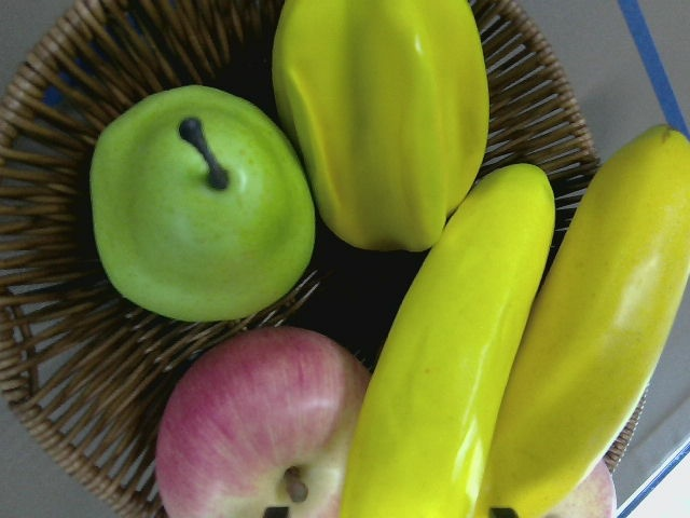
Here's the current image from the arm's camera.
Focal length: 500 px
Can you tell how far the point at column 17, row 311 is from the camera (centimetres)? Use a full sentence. The point at column 17, row 311 lies at roughly 15.8 cm from the camera.
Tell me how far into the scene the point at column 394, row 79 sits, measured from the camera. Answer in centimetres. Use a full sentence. From the viewpoint of this photo, the point at column 394, row 79 is 14.4 cm away.
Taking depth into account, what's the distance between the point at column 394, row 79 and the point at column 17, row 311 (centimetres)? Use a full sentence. Going straight from the point at column 394, row 79 to the point at column 17, row 311 covers 13.8 cm.
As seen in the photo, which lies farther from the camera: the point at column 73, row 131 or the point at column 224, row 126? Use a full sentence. Of the point at column 73, row 131 and the point at column 224, row 126, the one with the larger depth is the point at column 73, row 131.
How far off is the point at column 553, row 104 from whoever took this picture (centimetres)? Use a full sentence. In this image, the depth of the point at column 553, row 104 is roughly 20.3 cm.
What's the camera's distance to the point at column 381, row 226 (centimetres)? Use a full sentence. The point at column 381, row 226 lies at roughly 17.8 cm from the camera.
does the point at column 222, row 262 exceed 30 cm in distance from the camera No
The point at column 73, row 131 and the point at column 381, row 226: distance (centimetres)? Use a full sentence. A straight line from the point at column 73, row 131 to the point at column 381, row 226 would be 10.5 cm long.
